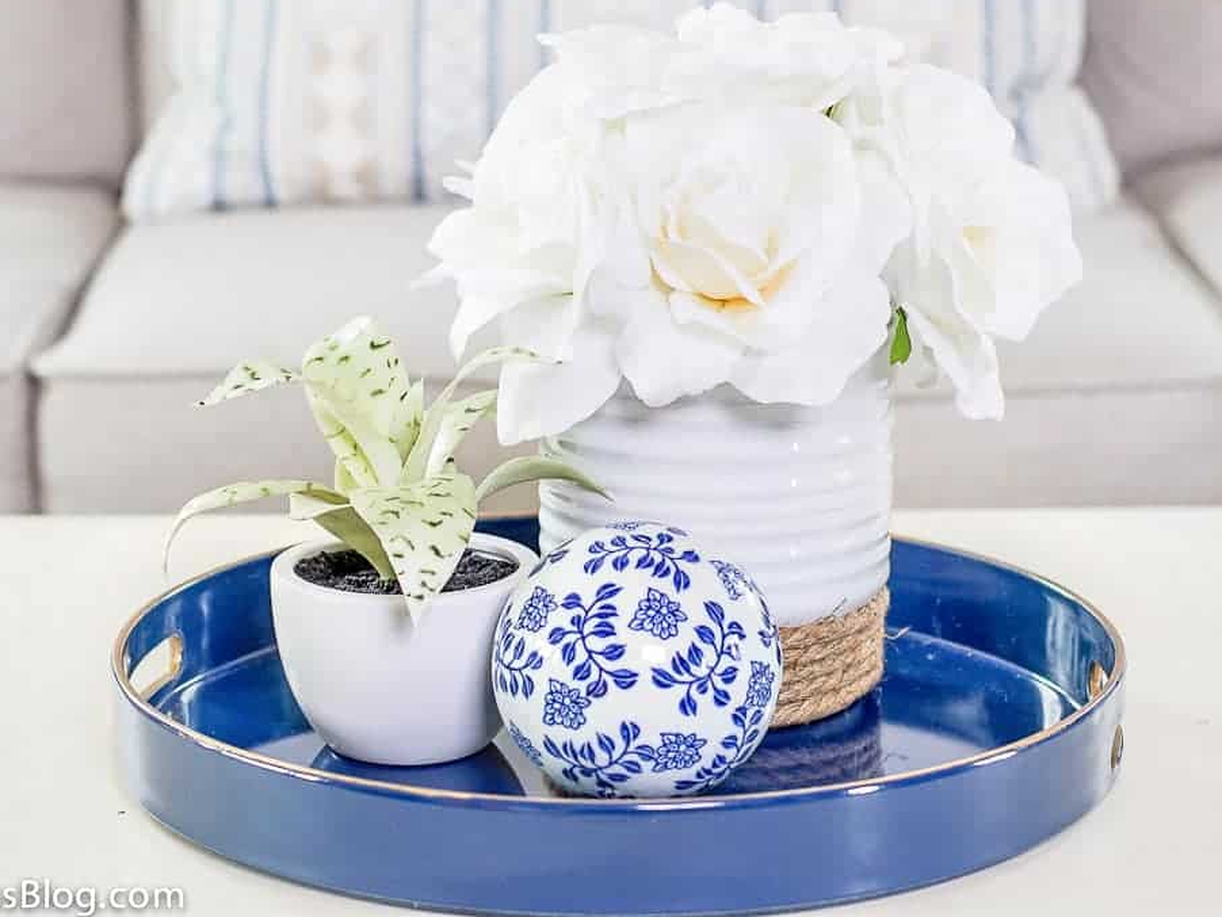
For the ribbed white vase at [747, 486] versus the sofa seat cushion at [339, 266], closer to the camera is the ribbed white vase.
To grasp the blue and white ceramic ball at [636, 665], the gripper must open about 93 mm.
